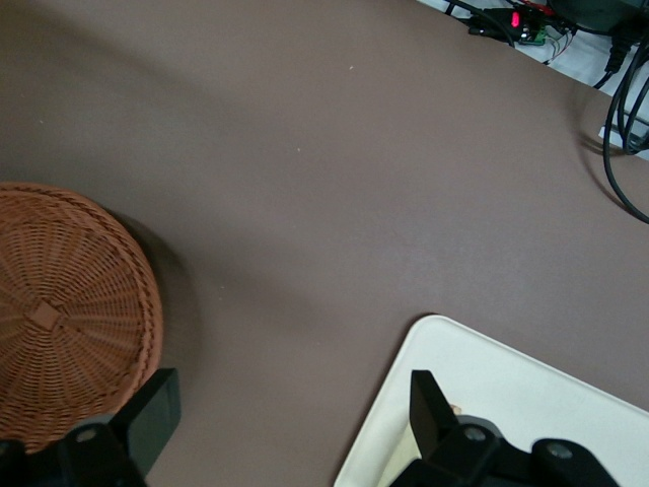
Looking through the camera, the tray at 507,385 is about 46 cm away.
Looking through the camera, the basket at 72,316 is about 45 cm away.
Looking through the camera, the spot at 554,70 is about 46 cm away.
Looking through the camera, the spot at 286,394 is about 47 cm away.
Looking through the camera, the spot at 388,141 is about 46 cm away.
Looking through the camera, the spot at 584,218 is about 46 cm away.
